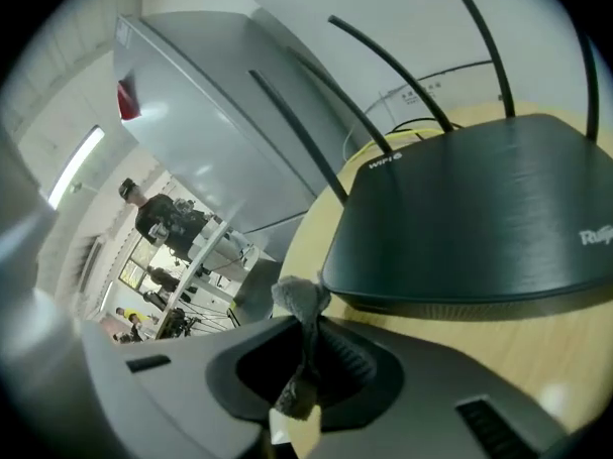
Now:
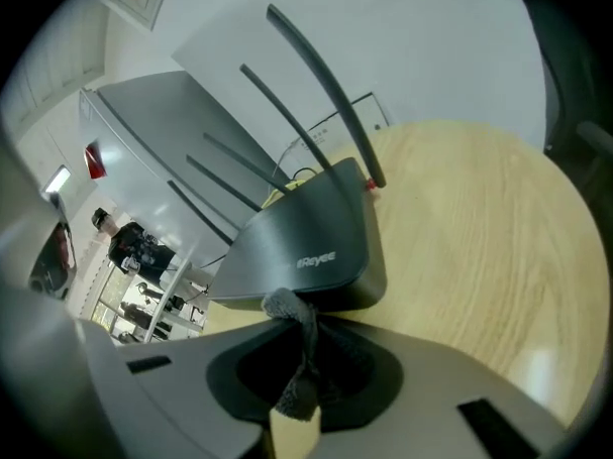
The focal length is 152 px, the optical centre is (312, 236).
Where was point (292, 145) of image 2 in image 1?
[388, 95]
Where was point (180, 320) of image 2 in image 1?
[207, 285]
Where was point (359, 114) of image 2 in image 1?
[481, 78]
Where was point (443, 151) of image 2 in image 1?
out of view
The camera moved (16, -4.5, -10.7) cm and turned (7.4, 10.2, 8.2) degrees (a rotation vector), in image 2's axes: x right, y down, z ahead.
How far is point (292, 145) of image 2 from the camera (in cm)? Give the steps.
In image 1: (388, 95)
Lens distortion: too large to triangulate
Depth by eye ≈ 47.7 cm
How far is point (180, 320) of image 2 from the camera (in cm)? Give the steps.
In image 1: (207, 285)
Lens distortion: too large to triangulate
Depth by eye ≈ 79.3 cm
